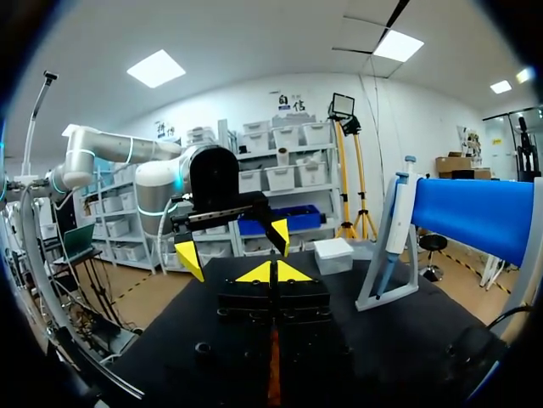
The range from the camera to the pipette at pixel x=392, y=230 is 0.22 m.
The camera is separated from the white box at pixel x=333, y=253 by 0.48 m.
Between the spot at pixel x=213, y=246 and the spot at pixel x=151, y=157, the one that lies farther from the camera is the spot at pixel x=213, y=246.
